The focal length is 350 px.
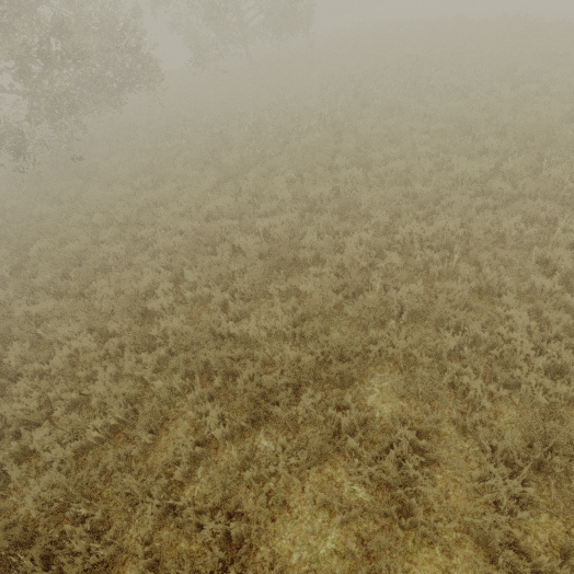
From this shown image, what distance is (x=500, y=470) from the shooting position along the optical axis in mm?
3664

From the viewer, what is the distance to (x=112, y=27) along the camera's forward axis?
15405 mm

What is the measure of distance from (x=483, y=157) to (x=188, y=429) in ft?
30.1

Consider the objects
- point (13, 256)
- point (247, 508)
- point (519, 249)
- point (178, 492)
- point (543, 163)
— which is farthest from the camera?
point (13, 256)

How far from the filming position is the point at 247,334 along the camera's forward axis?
6.09 metres

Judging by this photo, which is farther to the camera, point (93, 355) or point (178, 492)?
point (93, 355)

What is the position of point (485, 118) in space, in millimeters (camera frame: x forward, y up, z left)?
(10429, 5007, -5921)

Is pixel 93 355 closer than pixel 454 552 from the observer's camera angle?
No

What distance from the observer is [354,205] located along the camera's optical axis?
8394 mm

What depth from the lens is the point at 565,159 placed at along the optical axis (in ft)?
26.4

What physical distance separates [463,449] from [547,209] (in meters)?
5.28

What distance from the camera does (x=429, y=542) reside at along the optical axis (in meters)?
3.57

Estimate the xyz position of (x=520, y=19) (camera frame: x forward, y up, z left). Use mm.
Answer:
(19705, 15043, -13138)

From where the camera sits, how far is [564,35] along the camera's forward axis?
14762 millimetres

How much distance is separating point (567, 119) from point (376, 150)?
5.35m

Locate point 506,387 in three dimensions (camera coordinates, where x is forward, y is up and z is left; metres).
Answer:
(4.59, -1.32, -2.90)

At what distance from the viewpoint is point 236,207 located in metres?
9.47

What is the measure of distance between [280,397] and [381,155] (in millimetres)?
7763

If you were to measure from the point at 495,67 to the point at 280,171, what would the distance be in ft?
31.5

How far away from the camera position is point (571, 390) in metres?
4.06

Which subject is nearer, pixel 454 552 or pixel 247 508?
pixel 454 552

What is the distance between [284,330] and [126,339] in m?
2.85

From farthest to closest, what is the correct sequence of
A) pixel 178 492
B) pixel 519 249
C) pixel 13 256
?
pixel 13 256 → pixel 519 249 → pixel 178 492
